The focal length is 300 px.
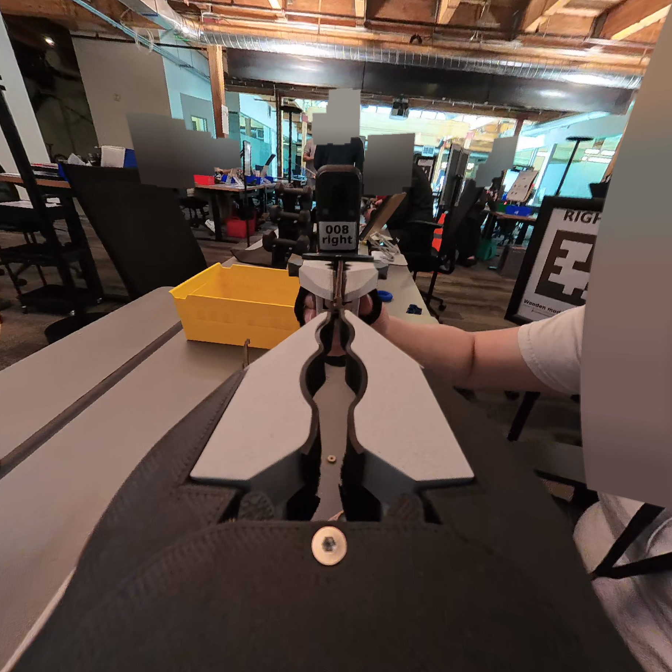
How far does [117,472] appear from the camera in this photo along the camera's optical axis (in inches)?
12.90

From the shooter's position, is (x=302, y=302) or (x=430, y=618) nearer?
(x=430, y=618)

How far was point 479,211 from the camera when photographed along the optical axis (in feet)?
11.56

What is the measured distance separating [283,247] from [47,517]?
40.61 inches

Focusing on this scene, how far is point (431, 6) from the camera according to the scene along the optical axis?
14.607 feet

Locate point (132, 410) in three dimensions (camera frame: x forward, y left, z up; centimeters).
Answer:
(41.0, 28.2, -10.4)

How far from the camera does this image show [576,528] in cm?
42.6

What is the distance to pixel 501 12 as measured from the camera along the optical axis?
14.487 feet

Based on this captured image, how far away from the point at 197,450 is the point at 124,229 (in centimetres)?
107.1

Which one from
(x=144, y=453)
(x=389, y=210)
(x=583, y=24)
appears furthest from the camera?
(x=583, y=24)

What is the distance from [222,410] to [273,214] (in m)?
1.20

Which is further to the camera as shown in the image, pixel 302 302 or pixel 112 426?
pixel 112 426

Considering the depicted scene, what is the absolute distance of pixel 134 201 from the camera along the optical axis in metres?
0.95

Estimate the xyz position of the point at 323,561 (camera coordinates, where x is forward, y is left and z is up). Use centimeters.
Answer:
(5.1, 0.2, -3.9)

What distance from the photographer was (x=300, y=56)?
5.07m

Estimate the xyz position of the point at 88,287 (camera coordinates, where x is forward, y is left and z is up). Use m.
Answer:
(2.254, 1.869, 0.363)

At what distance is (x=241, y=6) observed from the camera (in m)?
4.41

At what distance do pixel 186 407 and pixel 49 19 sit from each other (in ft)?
27.92

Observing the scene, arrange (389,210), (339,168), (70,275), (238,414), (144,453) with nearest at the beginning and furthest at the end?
1. (238,414)
2. (339,168)
3. (144,453)
4. (389,210)
5. (70,275)

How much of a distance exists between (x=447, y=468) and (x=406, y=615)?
0.099 ft

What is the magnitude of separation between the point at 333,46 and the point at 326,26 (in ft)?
0.90

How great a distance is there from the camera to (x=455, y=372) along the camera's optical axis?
43.0cm

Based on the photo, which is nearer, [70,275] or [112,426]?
[112,426]
